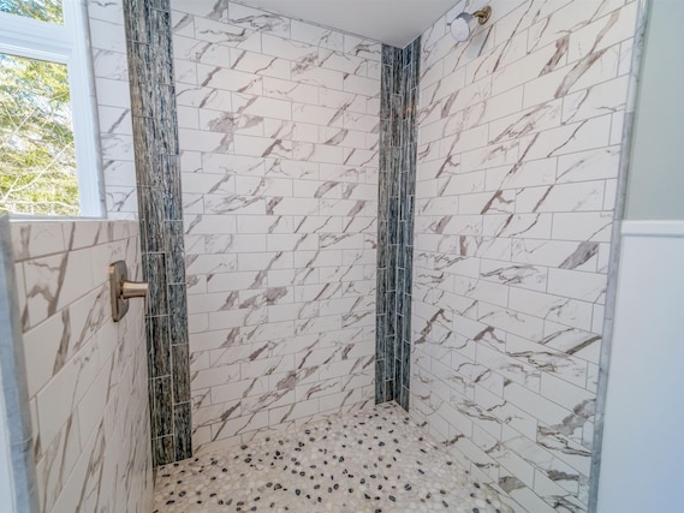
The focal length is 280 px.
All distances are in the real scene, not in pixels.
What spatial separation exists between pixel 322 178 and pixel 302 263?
0.56 m

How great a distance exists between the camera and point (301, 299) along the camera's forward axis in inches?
72.2

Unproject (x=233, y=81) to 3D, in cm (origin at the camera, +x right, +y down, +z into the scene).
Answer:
(-60, -97, 154)

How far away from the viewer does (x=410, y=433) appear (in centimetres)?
187

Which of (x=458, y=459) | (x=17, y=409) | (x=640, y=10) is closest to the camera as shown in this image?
(x=17, y=409)

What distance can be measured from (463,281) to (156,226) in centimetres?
168

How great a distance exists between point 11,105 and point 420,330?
85.8 inches

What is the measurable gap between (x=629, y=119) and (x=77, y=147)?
2.13 meters

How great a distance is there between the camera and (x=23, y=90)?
0.98 m

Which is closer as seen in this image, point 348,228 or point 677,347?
point 677,347

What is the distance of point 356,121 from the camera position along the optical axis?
188cm

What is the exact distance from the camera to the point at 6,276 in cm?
31

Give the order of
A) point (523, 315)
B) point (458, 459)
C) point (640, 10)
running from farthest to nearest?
point (458, 459)
point (523, 315)
point (640, 10)

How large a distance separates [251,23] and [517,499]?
9.03 feet

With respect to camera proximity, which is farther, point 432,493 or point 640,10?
point 432,493

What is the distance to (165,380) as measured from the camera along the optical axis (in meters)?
1.51

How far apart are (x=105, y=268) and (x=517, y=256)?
1539mm

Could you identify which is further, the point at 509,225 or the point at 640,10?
the point at 509,225

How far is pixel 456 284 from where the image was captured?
65.2 inches

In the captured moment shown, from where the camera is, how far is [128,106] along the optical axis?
1298mm

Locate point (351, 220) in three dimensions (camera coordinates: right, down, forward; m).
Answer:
(0.06, -0.25, 1.93)

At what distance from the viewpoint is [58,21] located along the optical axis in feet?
3.63

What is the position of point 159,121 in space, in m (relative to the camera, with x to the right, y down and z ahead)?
(-0.93, -0.68, 1.41)
